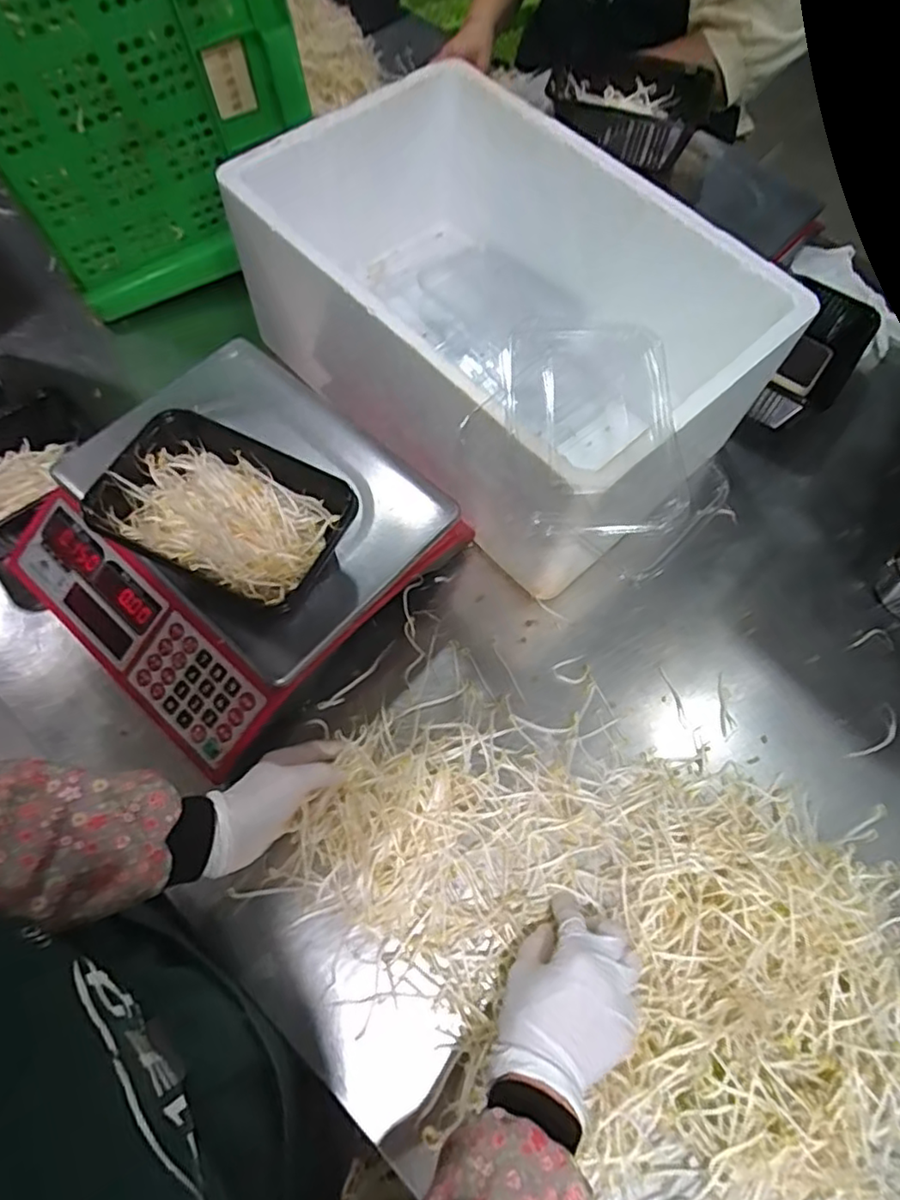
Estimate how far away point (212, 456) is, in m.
0.464
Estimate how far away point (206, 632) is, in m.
0.517
